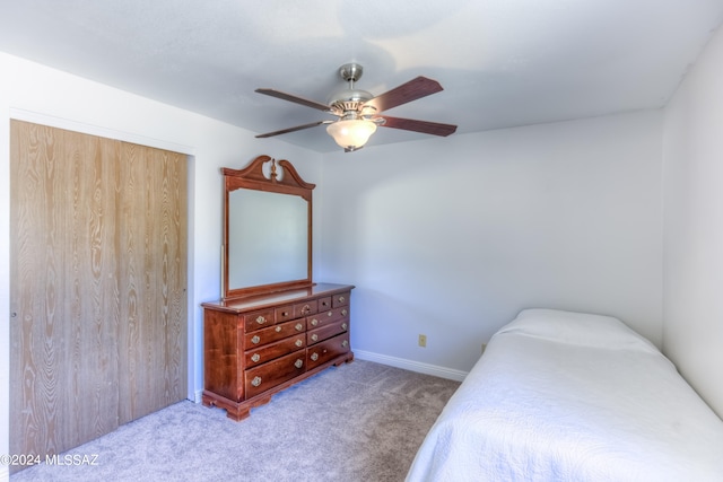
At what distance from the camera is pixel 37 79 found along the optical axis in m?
1.99

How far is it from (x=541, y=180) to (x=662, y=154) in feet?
2.56

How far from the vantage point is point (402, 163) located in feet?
11.6

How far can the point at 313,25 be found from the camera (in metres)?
1.56

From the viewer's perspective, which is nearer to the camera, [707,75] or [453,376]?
[707,75]

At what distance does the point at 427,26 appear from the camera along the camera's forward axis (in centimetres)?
156

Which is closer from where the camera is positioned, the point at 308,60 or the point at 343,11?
the point at 343,11

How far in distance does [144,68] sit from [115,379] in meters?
2.03

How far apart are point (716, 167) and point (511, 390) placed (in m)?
1.38

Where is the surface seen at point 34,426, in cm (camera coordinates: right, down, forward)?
(-189, 107, 202)

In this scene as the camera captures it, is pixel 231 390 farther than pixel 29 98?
Yes

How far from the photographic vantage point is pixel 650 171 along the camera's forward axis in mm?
2547

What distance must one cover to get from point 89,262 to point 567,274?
11.3 feet

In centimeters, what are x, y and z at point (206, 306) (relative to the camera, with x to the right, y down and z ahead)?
(-122, 52, 275)

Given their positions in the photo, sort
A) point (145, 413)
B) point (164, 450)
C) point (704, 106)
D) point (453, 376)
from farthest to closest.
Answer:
point (453, 376), point (145, 413), point (164, 450), point (704, 106)

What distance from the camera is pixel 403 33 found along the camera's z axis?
1611 millimetres

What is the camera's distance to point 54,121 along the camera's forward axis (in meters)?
2.07

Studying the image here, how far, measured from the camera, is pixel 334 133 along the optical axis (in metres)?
1.80

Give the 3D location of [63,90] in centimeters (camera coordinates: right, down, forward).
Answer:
(-178, -90, 210)

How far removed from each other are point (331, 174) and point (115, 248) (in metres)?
2.25

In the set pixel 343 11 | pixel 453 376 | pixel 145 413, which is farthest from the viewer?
pixel 453 376

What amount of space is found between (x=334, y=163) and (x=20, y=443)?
10.7ft

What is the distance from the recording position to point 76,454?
6.96 ft
